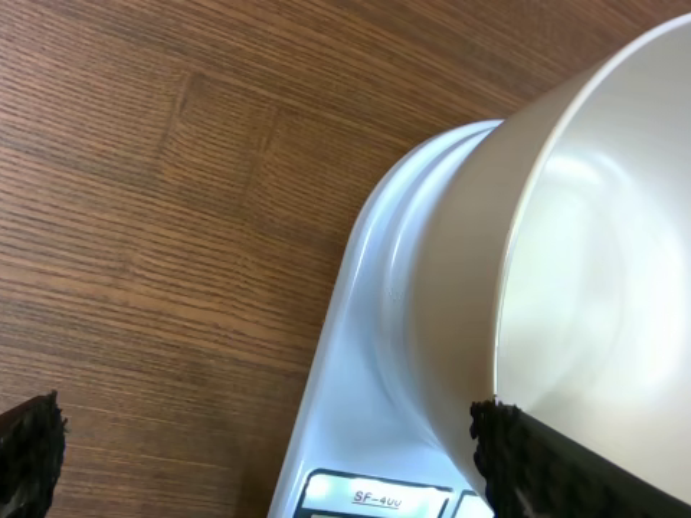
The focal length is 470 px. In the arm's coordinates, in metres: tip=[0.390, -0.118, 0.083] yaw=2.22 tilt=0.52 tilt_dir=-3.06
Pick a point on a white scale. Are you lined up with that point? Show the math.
White scale: pixel (367, 466)
Going straight down, the gripper lands at: (207, 339)
Gap right in the image ≈ 0.060 m
Gap up in the image ≈ -0.049 m
Image right, in the arm's axes = (cos(yaw), sin(yaw)) = (cos(2.22), sin(2.22)) = (-0.605, 0.797)
Image up, in the arm's axes = (-sin(yaw), cos(yaw)) = (-0.797, -0.605)
Move = gap right × image right + gap up × image up = 0.060 × (-0.605, 0.797) + (-0.049) × (-0.797, -0.605) = (0.003, 0.077) m
Goal = tip + move = (0.390, -0.118) + (0.003, 0.077) = (0.393, -0.041) m
Length of the move = √(0.003² + 0.077²) = 0.077 m
Lined up (within 0.02 m)? 0.077 ≥ 0.02, so no
